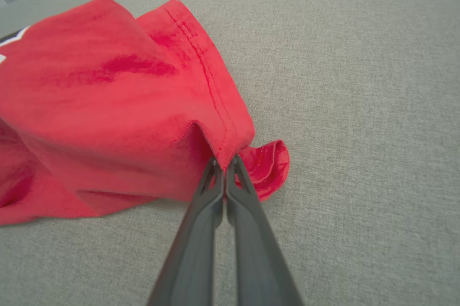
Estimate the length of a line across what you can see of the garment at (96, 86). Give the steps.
True size: about 14.7 cm
Opposite edges: (87, 3), (111, 212)
Size in pixels = sqrt((111 - 87)^2 + (212 - 3)^2) = 210 px
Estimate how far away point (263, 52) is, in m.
0.222
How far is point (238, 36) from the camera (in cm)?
24.1
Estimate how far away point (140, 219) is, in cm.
15.9
